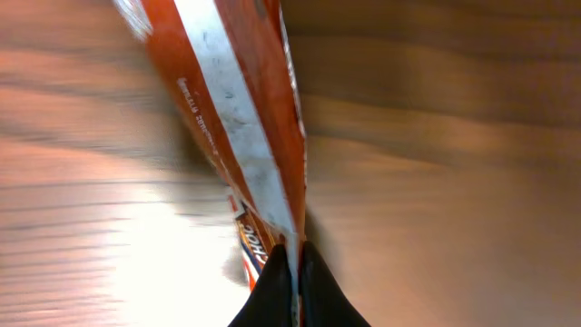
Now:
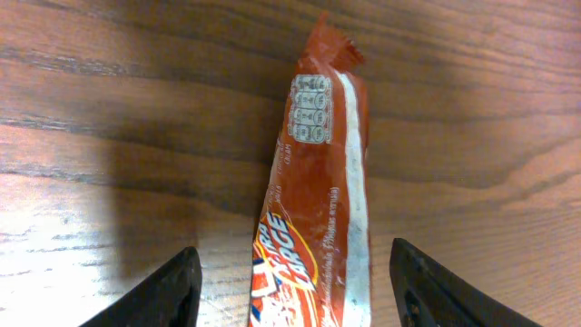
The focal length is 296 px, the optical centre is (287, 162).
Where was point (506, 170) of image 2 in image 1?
out of view
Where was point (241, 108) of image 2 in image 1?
[392, 58]
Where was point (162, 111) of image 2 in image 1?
[326, 65]
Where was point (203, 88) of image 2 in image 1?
[360, 41]
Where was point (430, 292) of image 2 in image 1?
on the gripper
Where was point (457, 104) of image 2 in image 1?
out of view
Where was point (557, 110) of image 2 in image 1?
out of view
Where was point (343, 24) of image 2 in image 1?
out of view
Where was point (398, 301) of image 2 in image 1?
on the gripper
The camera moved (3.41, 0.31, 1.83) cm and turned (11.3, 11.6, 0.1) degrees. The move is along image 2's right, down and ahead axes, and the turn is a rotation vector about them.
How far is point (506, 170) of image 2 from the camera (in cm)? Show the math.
Match in image 1: out of view, so can't triangulate
Depth by eye: about 17.8 cm
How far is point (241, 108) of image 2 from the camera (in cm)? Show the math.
Match in image 1: (392, 58)
Lens distortion: small
With the camera's turn undone = (392, 58) rotated by (-11.3, -11.6, -0.1) degrees = (325, 123)
Parallax in x = 325 - 241 = 84 px
Pixels from centre = 325 - 287 = 38 px
Depth = (focal length * move right - pixels from centre * move ahead) / parallax = (296 * 3.41 - 38 * 1.83) / 84 = (1009.36 - 69.54) / 84 = 939.82 / 84 = 11.2 cm
